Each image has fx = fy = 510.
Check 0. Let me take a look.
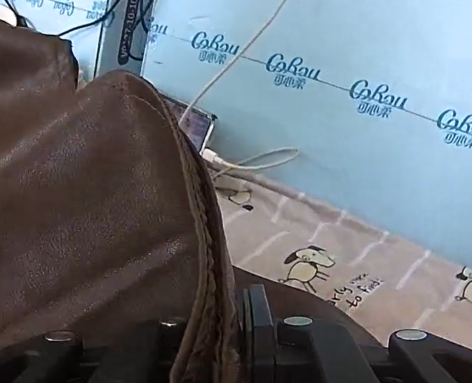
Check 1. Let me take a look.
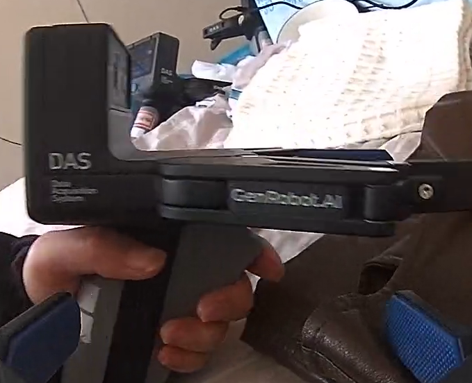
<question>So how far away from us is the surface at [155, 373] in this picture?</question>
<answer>0.217 metres.</answer>
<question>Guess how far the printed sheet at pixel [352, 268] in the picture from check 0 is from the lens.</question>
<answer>0.392 metres.</answer>
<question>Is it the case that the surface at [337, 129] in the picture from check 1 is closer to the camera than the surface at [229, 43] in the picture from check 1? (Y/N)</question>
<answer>Y.</answer>
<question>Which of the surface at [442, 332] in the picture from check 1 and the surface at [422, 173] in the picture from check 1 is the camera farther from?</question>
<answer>The surface at [422, 173] in the picture from check 1.</answer>
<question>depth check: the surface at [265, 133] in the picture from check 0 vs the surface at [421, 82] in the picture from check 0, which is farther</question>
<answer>The surface at [265, 133] in the picture from check 0.</answer>
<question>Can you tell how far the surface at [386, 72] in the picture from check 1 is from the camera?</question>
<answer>0.452 metres.</answer>
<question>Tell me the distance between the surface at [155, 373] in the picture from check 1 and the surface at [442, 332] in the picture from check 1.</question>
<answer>0.150 metres.</answer>
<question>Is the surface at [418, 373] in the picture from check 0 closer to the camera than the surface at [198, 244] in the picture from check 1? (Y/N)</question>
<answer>Y.</answer>
